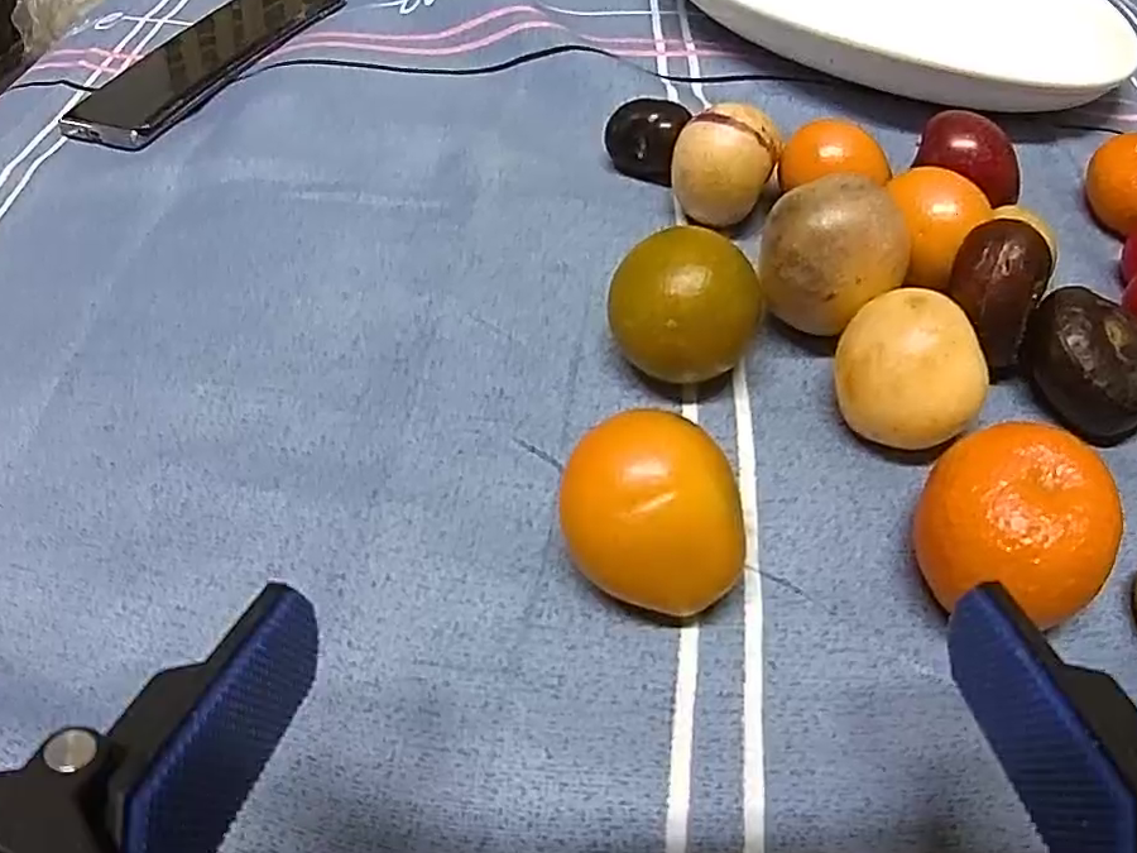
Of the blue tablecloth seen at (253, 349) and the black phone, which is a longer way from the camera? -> black phone
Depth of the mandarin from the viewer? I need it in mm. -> 135
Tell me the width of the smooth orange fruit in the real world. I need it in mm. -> 35
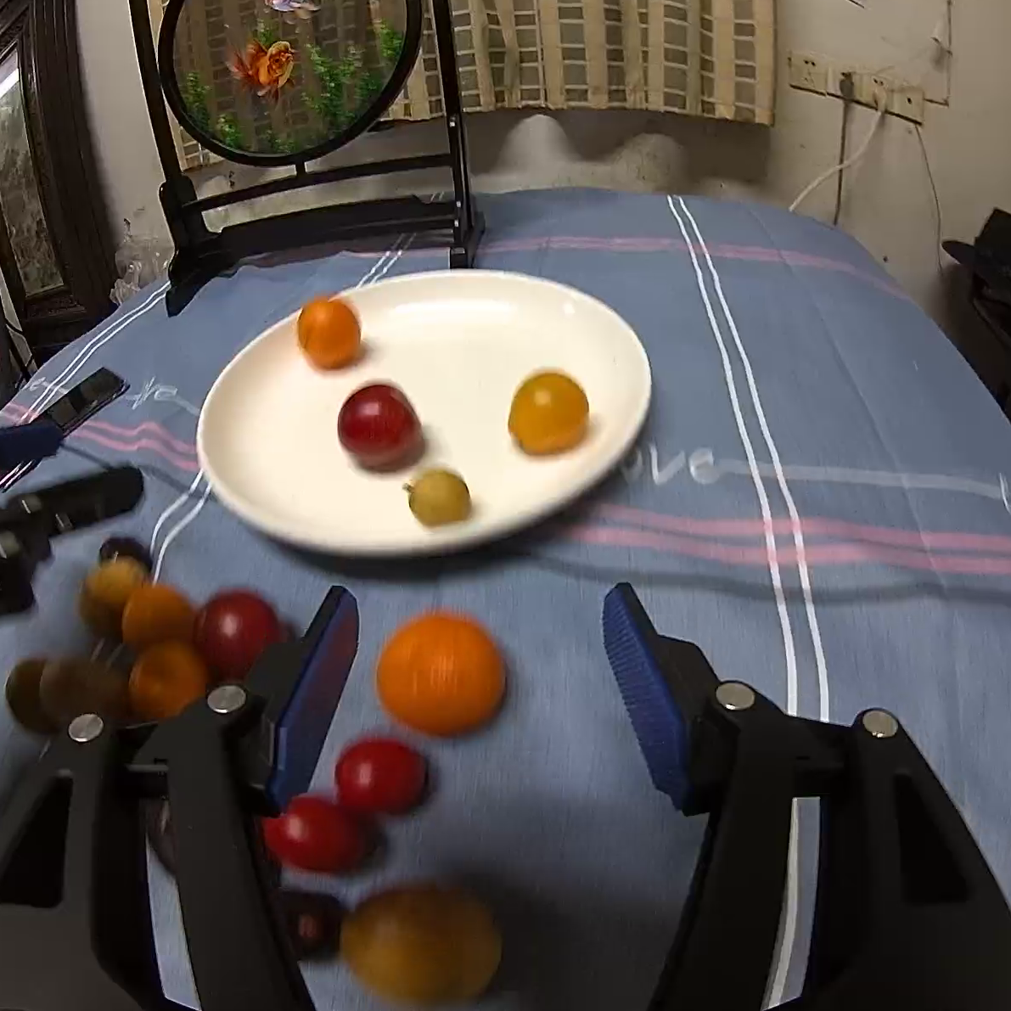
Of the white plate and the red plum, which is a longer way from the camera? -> white plate
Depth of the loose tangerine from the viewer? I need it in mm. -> 154
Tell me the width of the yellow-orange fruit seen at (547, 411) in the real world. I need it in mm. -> 39
